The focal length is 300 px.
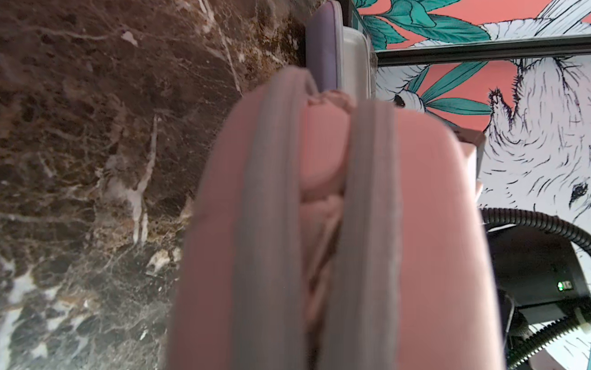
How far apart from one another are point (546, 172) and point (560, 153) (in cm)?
5.0

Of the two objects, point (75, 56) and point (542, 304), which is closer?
point (75, 56)

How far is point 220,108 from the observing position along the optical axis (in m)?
0.247

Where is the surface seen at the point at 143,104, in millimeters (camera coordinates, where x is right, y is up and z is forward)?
(-86, 44, 189)

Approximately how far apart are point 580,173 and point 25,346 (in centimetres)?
90.7

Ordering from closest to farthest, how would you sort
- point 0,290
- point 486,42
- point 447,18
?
point 0,290 → point 447,18 → point 486,42

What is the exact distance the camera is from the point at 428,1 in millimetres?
588

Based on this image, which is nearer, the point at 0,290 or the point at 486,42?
the point at 0,290

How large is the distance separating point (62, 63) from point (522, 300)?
303mm

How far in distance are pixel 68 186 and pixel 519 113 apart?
0.859 m

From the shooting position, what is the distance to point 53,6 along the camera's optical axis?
0.484 feet

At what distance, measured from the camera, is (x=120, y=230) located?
0.182m

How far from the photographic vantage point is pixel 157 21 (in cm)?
19.4

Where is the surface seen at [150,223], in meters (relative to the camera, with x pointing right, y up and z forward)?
(-0.085, -0.021, 0.199)

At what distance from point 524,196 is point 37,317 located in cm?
84.3

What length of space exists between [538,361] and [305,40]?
1.327 feet

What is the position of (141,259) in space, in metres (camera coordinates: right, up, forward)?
(-0.089, -0.041, 0.195)

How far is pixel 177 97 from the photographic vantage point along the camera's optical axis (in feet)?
0.690

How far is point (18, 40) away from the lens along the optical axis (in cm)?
13.8

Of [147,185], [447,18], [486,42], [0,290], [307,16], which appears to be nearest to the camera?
[0,290]

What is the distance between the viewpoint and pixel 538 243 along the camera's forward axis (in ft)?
0.671

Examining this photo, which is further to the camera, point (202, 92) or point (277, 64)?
point (277, 64)

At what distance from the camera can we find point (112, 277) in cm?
18.0
